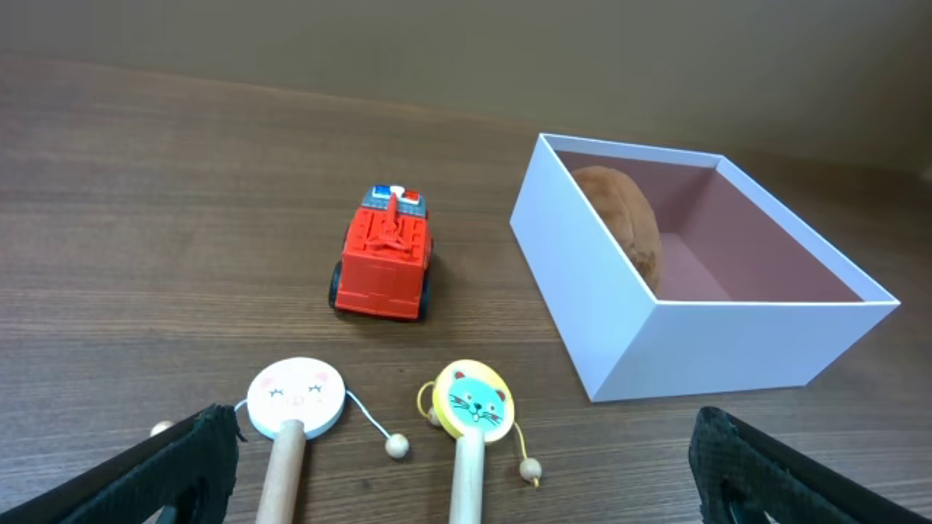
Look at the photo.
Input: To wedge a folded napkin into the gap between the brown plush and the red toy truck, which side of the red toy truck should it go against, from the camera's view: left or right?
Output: right
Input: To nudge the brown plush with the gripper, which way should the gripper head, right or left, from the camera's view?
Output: right
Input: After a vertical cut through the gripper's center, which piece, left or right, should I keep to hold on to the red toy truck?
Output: left
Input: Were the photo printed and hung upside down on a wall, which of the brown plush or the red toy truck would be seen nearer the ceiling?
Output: the red toy truck
